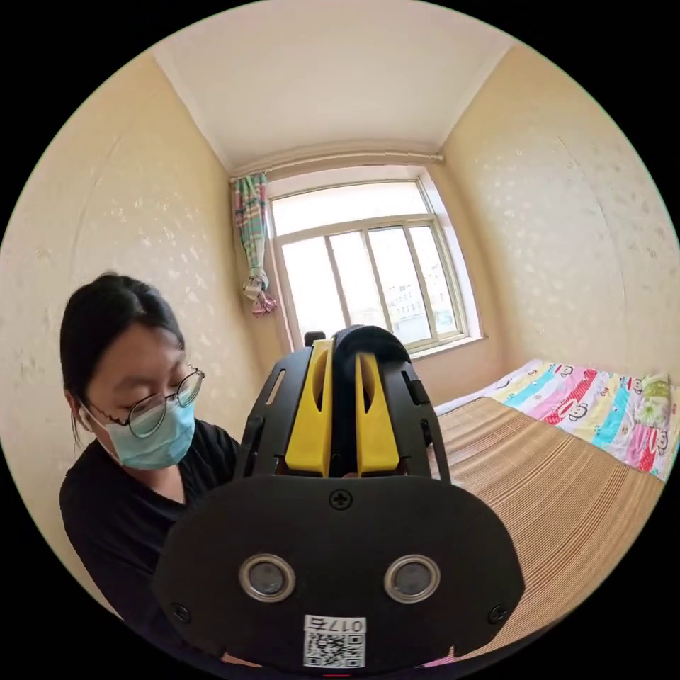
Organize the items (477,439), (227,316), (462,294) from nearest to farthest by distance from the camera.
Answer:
1. (477,439)
2. (227,316)
3. (462,294)

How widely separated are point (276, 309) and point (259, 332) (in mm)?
250

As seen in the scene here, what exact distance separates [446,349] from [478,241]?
1230 mm

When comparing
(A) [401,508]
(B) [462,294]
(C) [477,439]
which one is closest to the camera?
(A) [401,508]

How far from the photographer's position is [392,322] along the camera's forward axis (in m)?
1.873

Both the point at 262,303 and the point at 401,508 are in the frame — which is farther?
the point at 262,303

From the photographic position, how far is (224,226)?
141.1 centimetres

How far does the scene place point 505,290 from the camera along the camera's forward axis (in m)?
1.497

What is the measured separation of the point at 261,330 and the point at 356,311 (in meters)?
0.887

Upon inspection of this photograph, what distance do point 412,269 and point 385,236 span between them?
444 mm

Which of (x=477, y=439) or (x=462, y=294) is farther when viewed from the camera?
(x=462, y=294)

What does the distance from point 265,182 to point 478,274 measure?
2334 mm

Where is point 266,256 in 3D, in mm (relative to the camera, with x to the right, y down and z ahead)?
(-649, -834, 1656)

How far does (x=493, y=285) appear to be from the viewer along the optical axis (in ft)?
5.343

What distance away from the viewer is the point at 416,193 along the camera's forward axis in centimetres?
185.8

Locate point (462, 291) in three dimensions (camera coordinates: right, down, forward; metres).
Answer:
(1.318, -0.592, 1.818)

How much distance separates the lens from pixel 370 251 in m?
1.850

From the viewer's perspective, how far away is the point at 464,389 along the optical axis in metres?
1.679

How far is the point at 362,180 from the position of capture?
5.974ft

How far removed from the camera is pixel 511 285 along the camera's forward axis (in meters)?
1.413

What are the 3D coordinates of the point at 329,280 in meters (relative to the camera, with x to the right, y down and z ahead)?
(-0.080, -0.642, 1.851)

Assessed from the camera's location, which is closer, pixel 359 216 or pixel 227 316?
pixel 227 316

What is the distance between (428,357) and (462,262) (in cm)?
105.2
